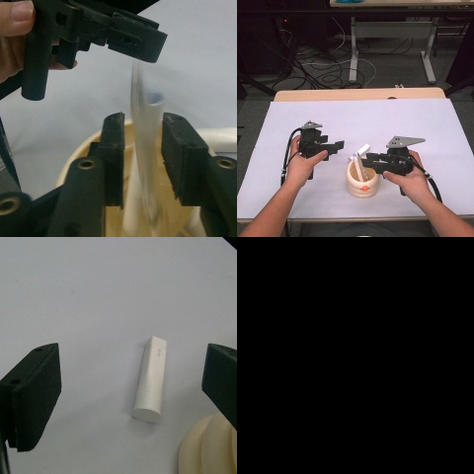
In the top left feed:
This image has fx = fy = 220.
Seen from the camera, of the spot at pixel <6, 107> and the spot at pixel <209, 162> the further one is the spot at pixel <6, 107>.
Subtracting the depth of the spot at pixel <227, 164> from that of the spot at pixel <229, 77> gives 205 mm.
The range from the camera to the spot at pixel <89, 97> is 353 mm.
The spot at pixel <185, 179> has a depth from the camera of 76 mm.
Looking through the camera, the spot at pixel <208, 20> is about 394 mm away.
The distance of the spot at pixel <227, 164> from the spot at pixel <6, 107> is about 438 mm.
The estimated distance from the spot at pixel <209, 162> to the spot at pixel <208, 20> is 403 mm.
